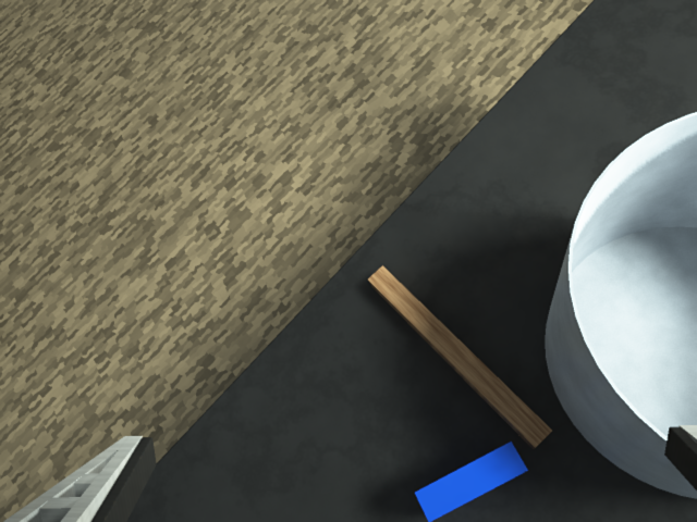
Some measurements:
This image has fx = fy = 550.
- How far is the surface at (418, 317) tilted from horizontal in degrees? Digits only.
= 0
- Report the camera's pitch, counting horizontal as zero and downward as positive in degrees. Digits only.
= 64
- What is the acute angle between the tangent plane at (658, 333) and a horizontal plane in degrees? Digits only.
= 0
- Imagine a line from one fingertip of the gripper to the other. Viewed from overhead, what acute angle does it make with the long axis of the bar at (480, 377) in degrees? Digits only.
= 50
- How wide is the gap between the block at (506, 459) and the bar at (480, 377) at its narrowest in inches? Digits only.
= 0.5
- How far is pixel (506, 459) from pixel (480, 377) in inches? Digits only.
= 3.1
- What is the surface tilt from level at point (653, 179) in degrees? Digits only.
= 89
